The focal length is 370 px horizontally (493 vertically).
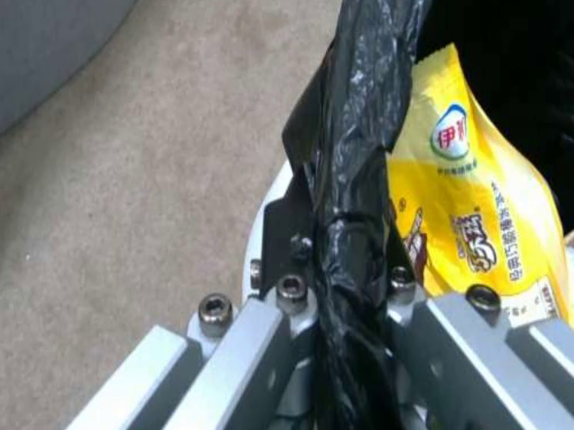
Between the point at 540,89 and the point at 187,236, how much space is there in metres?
0.374

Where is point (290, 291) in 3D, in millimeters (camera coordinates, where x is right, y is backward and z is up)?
(1, -106, -16)

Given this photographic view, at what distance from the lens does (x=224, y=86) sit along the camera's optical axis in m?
0.559

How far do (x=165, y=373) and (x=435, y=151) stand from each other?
0.413ft

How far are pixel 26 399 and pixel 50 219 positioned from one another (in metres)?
0.160

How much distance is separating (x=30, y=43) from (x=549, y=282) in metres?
0.539

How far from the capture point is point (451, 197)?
0.532 feet

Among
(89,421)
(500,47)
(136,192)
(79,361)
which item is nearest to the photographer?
(89,421)

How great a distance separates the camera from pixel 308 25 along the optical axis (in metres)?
0.618

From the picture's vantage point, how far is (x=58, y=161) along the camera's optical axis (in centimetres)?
48.1

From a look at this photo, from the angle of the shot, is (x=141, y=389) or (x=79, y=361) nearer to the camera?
(x=141, y=389)

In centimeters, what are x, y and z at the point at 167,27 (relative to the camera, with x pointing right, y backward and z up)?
(-19.2, -58.1, 22.5)

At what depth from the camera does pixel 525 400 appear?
2.90 inches

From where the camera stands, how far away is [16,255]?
0.431 m

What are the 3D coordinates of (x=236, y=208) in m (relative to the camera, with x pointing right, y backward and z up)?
(-0.066, -0.488, 0.007)

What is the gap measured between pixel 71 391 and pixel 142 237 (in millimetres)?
148

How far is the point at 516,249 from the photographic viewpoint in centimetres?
15.6

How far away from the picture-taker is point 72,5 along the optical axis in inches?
18.27

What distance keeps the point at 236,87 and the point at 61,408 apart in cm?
38.1

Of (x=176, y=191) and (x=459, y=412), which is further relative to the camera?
(x=176, y=191)

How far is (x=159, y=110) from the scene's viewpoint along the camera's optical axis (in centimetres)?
53.0

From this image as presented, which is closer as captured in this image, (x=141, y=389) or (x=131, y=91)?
(x=141, y=389)

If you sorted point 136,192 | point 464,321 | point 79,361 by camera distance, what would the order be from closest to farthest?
point 464,321 < point 79,361 < point 136,192
